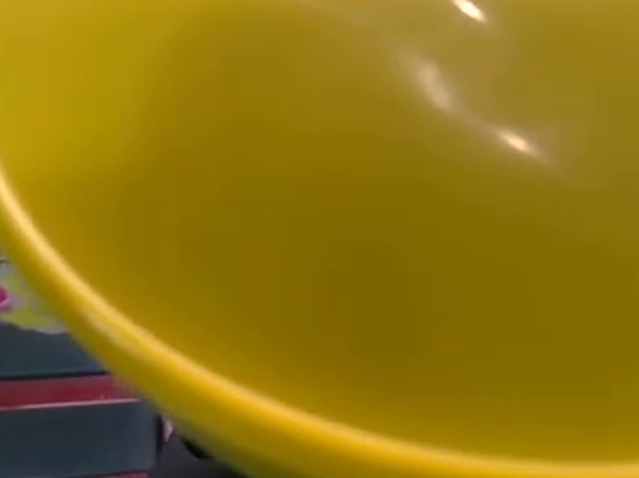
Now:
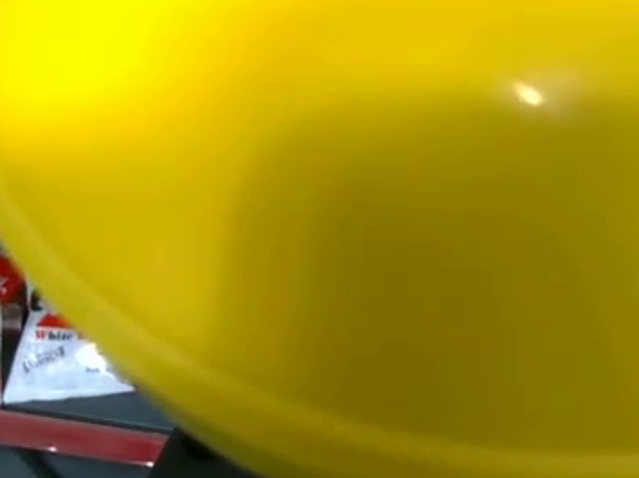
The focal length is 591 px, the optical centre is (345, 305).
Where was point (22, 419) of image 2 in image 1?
out of view
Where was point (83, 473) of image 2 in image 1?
out of view
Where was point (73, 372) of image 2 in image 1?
out of view
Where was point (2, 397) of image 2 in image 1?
out of view
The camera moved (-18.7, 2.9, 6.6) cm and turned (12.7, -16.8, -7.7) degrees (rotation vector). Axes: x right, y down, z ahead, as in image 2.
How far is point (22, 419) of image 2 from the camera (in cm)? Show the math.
Same point in image 1: out of view, so can't triangulate
Estimated depth ≈ 64.0 cm
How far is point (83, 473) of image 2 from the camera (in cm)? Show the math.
Same point in image 1: out of view, so can't triangulate
Estimated depth ≈ 99.5 cm
